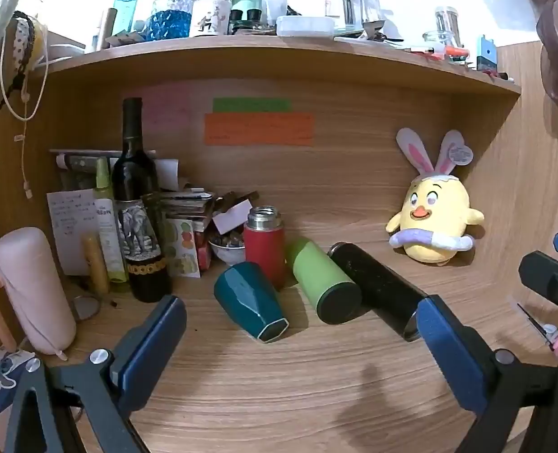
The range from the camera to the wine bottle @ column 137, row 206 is 338 mm.
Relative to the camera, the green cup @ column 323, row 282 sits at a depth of 350 mm.
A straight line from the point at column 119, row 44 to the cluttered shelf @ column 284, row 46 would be 225 mm long.
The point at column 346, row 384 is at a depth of 257 mm.
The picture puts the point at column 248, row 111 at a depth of 493 mm.
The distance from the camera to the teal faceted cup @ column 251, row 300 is 318 mm.
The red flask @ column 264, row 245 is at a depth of 397 mm.
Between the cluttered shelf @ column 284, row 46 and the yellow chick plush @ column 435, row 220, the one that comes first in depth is the cluttered shelf.
